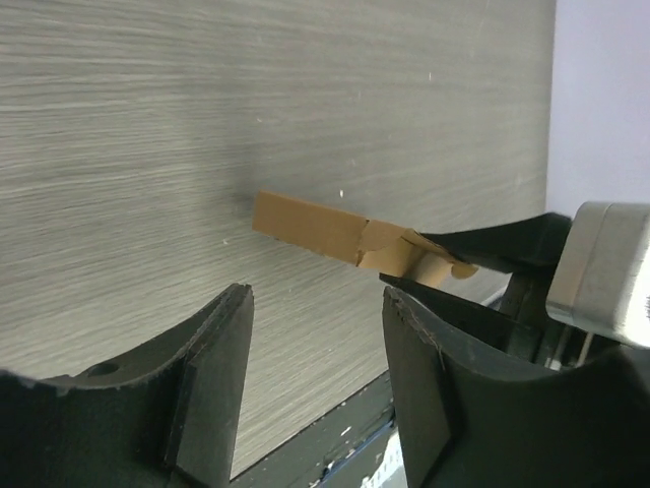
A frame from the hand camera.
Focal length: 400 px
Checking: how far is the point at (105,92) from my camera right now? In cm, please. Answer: Approximately 20.3 centimeters.
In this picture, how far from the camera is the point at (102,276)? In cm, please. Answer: Approximately 21.3 centimeters.
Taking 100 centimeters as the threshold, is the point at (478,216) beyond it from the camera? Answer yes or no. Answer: No.
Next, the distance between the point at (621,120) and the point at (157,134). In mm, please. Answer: Approximately 701 millimeters.
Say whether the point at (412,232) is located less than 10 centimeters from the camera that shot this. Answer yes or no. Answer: No.
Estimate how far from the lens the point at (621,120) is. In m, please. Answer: Approximately 0.623 meters.
